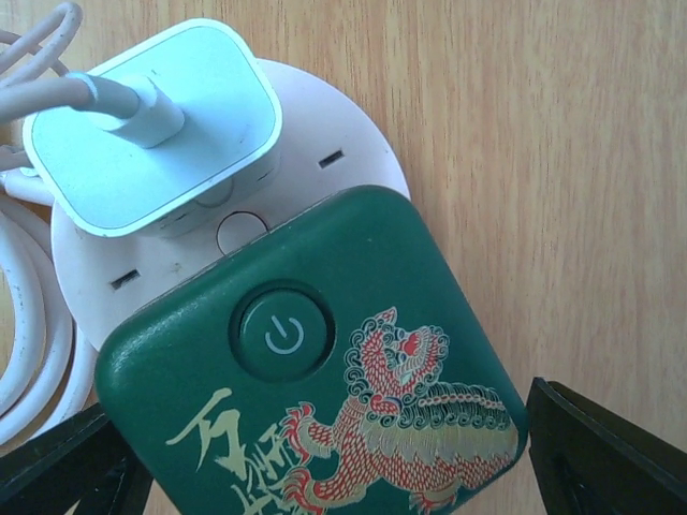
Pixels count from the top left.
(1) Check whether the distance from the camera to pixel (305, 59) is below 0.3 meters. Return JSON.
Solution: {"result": true}
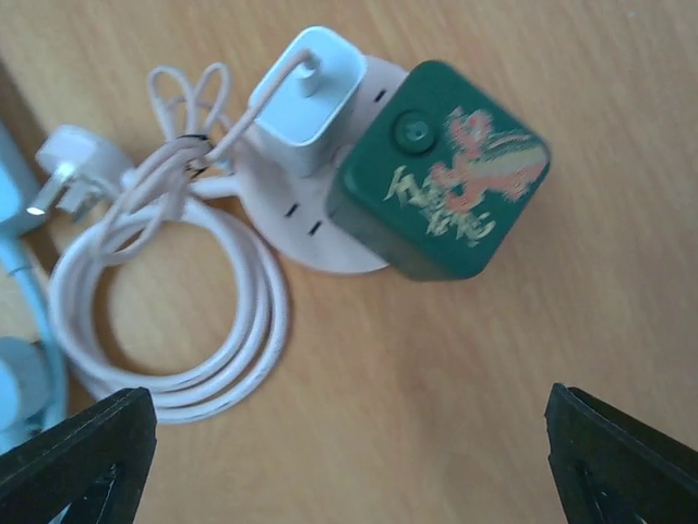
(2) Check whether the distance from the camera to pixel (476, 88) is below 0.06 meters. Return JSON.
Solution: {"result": false}
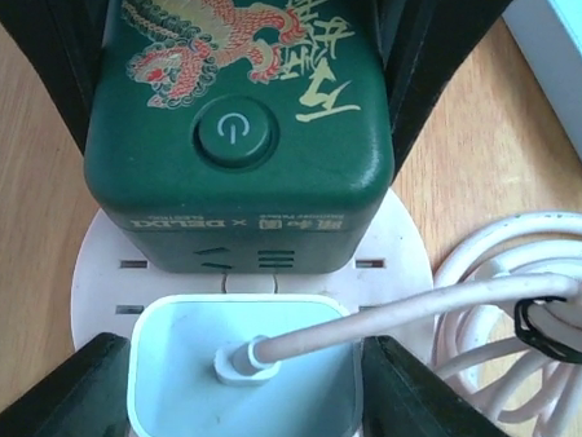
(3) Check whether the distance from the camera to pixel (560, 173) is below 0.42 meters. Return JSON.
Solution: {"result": true}
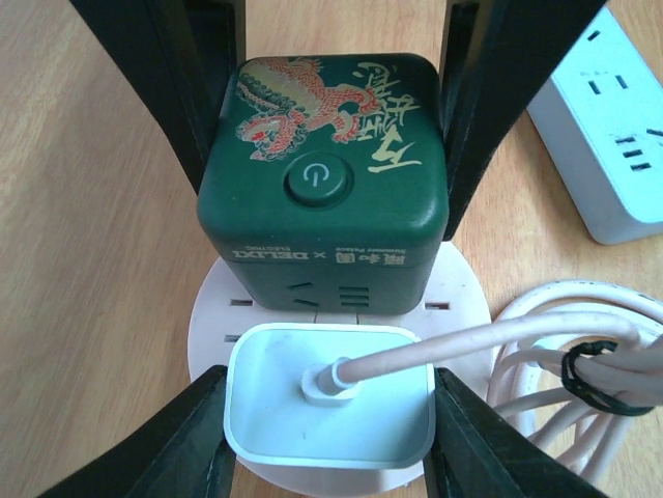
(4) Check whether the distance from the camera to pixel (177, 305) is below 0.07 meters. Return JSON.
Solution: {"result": false}
